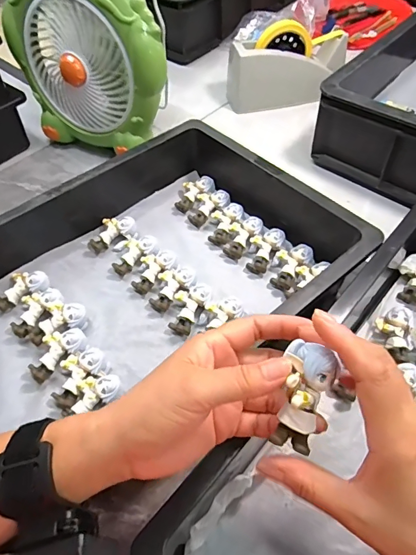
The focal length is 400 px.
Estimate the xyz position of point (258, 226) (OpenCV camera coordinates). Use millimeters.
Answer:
(62, -63, 499)

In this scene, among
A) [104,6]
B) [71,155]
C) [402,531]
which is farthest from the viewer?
[71,155]

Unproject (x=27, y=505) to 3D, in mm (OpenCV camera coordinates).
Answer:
(-101, 127, 224)

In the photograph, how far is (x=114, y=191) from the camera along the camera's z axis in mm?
499

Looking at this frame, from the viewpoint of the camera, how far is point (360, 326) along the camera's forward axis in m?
0.439

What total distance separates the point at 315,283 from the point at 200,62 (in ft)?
2.020

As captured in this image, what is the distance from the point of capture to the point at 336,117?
21.43 inches

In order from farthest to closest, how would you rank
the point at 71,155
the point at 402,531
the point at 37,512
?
the point at 71,155 > the point at 37,512 > the point at 402,531

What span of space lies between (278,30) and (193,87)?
187 mm

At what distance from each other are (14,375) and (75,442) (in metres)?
0.238

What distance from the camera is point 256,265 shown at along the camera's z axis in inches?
18.82

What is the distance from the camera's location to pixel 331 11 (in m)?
0.863

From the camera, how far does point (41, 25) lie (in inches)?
21.99

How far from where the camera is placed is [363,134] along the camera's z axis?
53.0cm

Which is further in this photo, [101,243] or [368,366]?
[101,243]

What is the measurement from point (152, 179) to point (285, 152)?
223 mm

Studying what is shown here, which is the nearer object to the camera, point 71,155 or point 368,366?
point 368,366

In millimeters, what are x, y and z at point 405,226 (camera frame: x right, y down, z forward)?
(203, -52, 413)

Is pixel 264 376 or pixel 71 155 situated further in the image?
pixel 71 155

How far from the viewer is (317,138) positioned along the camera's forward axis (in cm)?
58.6

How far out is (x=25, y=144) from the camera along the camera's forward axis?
2.134 ft

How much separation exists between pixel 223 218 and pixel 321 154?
20.3 cm

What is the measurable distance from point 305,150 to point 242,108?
5.70 inches
